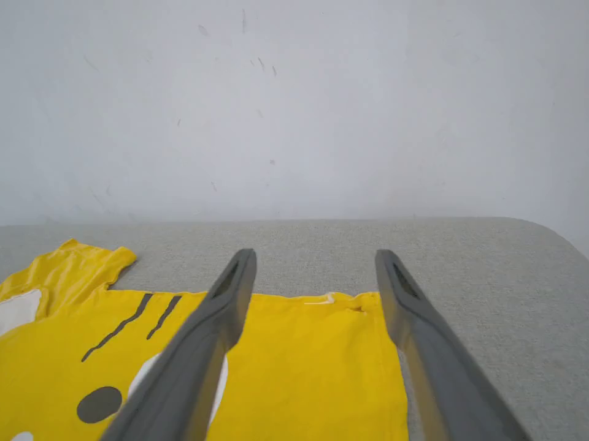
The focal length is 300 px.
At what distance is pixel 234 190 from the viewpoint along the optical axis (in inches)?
23.98

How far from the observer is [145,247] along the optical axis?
0.442 m

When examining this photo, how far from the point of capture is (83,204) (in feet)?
2.248

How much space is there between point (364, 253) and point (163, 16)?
0.431 meters

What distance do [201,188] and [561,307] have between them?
587 mm

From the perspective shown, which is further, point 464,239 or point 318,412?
point 464,239

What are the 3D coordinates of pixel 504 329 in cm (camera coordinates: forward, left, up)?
(26.9, -19.8, -10.4)

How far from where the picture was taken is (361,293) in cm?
32.2

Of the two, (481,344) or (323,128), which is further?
(323,128)

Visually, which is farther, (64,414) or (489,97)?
(489,97)

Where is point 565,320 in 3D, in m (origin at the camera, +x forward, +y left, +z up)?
(0.271, -0.267, -0.099)

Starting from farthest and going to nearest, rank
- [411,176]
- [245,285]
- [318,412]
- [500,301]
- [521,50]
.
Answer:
1. [411,176]
2. [521,50]
3. [500,301]
4. [318,412]
5. [245,285]

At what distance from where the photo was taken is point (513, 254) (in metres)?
0.364

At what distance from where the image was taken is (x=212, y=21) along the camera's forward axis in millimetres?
424

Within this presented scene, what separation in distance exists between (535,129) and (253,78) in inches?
18.17

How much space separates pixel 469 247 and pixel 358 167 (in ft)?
0.782

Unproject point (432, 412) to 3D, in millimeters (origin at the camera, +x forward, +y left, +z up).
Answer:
(60, -28, -40)

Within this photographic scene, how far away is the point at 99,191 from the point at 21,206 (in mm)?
226

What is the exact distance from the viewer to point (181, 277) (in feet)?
1.218

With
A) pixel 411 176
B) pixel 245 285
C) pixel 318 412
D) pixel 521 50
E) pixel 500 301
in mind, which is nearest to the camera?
pixel 245 285

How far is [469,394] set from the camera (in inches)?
2.20

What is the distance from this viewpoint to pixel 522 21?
0.372 metres

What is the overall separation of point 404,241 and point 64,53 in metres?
0.586
